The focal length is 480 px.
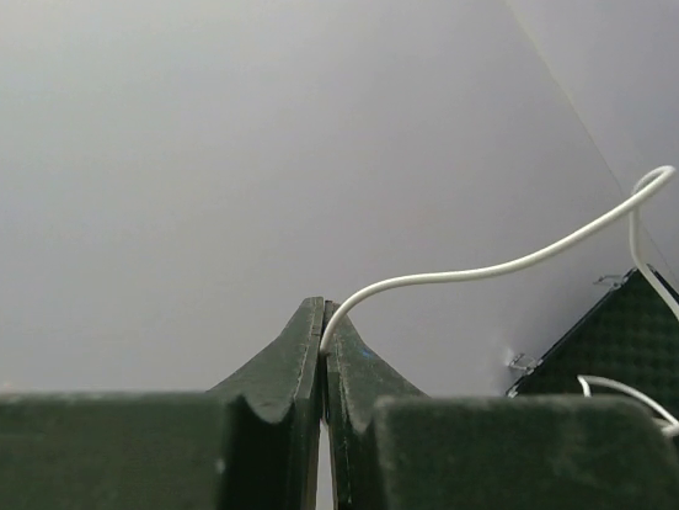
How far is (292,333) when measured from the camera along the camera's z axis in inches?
4.36

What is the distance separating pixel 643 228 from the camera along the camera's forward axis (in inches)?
30.00

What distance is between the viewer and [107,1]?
51.9 centimetres

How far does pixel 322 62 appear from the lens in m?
0.601

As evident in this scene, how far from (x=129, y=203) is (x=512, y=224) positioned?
485mm

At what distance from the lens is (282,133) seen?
56.7cm

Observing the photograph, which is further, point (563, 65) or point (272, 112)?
point (563, 65)

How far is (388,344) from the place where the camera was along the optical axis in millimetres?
562

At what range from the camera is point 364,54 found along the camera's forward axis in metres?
0.624

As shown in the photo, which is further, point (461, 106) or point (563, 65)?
point (563, 65)

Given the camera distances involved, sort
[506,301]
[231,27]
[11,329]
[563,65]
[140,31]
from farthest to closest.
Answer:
[563,65] → [506,301] → [231,27] → [140,31] → [11,329]

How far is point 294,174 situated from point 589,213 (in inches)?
17.82

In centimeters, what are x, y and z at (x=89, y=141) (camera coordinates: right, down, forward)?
(-26.0, -11.8, 49.1)

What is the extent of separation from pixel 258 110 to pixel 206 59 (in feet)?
0.269

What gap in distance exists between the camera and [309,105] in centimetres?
58.5

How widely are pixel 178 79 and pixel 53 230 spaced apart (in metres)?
0.212

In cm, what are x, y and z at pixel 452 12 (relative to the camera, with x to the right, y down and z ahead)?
(16.0, -34.4, 68.4)

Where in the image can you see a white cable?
(498, 271)
